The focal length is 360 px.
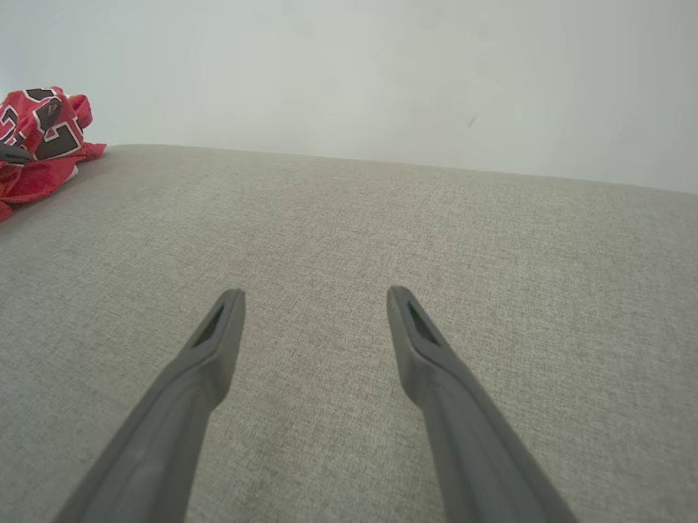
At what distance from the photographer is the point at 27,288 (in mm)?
220

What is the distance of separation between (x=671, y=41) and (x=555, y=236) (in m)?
0.343

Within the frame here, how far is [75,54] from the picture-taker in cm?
72.1

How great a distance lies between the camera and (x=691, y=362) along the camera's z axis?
14.8 cm

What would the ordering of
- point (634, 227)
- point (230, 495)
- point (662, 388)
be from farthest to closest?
point (634, 227) → point (662, 388) → point (230, 495)

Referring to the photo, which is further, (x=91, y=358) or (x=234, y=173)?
(x=234, y=173)

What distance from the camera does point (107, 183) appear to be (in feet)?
1.189

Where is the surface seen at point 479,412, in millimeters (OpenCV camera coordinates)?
(26, 30, 70)

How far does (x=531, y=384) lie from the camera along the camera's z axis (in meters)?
0.144

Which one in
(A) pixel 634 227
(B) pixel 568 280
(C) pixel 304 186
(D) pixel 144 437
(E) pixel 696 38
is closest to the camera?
(D) pixel 144 437

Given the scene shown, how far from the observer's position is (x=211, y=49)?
1.967 feet

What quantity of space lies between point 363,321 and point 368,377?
0.106ft

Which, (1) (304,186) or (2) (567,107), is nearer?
(1) (304,186)

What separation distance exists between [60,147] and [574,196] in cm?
47.2

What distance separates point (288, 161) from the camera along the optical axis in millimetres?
368

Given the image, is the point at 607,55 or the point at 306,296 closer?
the point at 306,296

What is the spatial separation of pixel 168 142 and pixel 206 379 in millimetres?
792

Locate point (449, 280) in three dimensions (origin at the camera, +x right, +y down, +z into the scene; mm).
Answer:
(54, 11, 197)

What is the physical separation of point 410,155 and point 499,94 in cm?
13.8

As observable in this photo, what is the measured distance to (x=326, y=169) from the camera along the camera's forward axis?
345 millimetres

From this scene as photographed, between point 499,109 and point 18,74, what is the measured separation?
1.073 meters

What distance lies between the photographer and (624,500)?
0.360 ft

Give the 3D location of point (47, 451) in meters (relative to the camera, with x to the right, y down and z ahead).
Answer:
(-0.126, 0.079, 0.134)
